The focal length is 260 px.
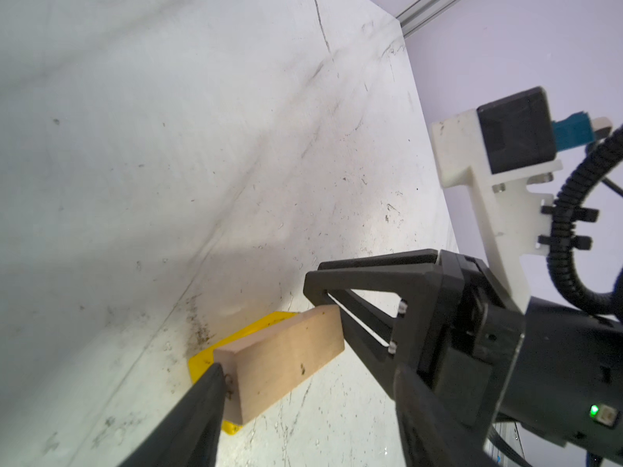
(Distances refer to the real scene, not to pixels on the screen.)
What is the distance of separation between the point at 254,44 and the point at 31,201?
6.58 inches

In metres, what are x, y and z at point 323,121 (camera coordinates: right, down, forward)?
(0.012, -0.099, 0.247)

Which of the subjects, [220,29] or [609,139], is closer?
[609,139]

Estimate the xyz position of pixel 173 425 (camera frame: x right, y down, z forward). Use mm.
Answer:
(-35, 46, 68)

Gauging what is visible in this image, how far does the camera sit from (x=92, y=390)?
0.105m

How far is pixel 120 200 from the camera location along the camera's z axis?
12.0 cm

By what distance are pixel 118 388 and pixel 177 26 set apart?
0.583 feet

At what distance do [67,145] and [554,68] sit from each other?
0.605 m

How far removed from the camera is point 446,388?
0.344ft

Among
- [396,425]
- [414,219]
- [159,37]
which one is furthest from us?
[414,219]

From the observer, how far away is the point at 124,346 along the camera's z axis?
4.48 inches

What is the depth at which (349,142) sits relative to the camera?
0.902ft

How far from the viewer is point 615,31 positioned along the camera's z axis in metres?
0.365

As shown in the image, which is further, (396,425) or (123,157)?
(396,425)

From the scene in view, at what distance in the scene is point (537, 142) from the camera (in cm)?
11.1

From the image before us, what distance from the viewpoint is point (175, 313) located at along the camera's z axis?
130 mm

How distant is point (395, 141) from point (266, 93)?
0.229 metres
